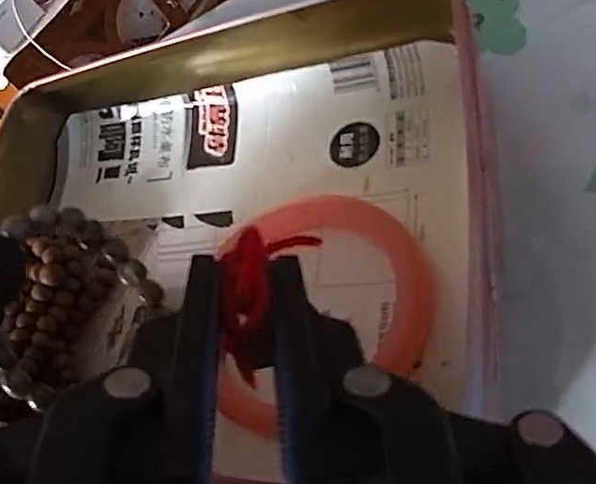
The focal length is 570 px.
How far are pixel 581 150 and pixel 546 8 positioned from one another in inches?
2.53

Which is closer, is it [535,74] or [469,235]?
[469,235]

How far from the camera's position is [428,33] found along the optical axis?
0.186 m

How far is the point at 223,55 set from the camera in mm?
207

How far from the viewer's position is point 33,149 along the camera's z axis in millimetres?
245

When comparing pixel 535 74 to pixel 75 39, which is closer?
pixel 535 74

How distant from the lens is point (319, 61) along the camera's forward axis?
20.6 centimetres

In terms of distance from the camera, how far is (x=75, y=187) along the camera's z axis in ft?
0.821

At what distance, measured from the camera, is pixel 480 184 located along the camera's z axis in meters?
0.124

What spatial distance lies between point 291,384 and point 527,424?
36 mm

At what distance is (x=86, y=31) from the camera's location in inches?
41.47

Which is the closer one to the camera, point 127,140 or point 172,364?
point 172,364

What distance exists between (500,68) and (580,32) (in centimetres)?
3.4

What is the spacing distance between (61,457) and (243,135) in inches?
6.79

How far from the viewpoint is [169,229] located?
0.718ft

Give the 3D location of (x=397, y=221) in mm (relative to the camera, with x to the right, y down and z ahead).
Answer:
(31, -6, 175)

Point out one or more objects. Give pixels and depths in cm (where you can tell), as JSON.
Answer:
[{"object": "pink ring", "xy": [398, 235]}, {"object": "brown wooden bead bracelet", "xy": [56, 285]}, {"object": "open metal tin", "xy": [242, 32], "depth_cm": 19.4}, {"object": "red cord", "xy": [244, 285]}]

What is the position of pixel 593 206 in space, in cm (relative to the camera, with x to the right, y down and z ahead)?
(8.7, -0.7, 15.1)
